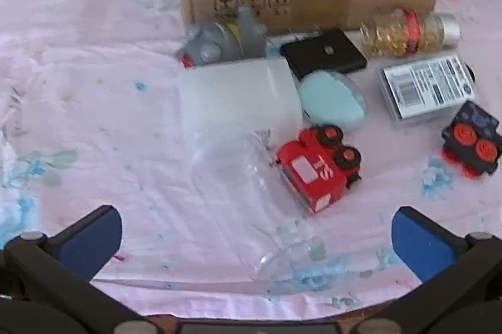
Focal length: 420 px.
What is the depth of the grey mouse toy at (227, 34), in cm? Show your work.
True size ~ 6.5 cm
Endpoints: (187, 41), (265, 29)
Size in the image = sqrt((265 - 187)**2 + (41 - 29)**2) = 79 px
Distance = focal length * true size / size in the image = 420 * 6.5 / 79 = 34.6 cm
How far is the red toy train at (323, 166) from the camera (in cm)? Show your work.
True size ~ 5.3 cm
Endpoints: (300, 131), (342, 194)
Size in the image = sqrt((342 - 300)**2 + (194 - 131)**2) = 76 px
Distance = focal length * true size / size in the image = 420 * 5.3 / 76 = 29.3 cm
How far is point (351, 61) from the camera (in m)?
0.363
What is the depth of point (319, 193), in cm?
25.7
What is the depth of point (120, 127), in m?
0.312
